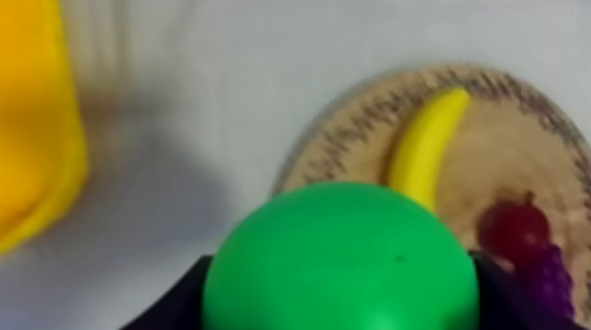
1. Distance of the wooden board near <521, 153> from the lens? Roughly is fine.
About 42 centimetres
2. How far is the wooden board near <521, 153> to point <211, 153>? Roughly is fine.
About 27 centimetres
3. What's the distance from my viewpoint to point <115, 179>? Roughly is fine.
About 39 centimetres
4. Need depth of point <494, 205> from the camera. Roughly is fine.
About 41 centimetres
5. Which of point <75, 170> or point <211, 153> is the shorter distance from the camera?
Point <75, 170>
